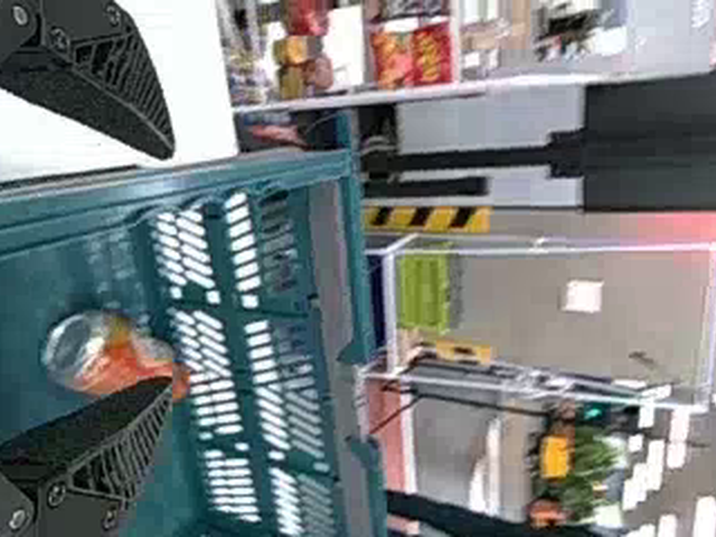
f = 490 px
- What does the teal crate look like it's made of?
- It looks like it's made of molded plastic.
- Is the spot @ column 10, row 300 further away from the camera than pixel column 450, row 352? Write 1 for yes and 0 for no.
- 0
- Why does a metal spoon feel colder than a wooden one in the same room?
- Metal conducts heat away from your hand faster than wood does, so it feels colder even at the same temperature.
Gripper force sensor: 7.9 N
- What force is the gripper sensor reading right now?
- The gripper force sensor reads 7.9 N.
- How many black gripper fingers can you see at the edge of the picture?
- There are two black gripper fingers.
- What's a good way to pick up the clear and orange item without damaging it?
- Close the gripper gently around its middle and lift slowly, since it may squash if squeezed too hard.
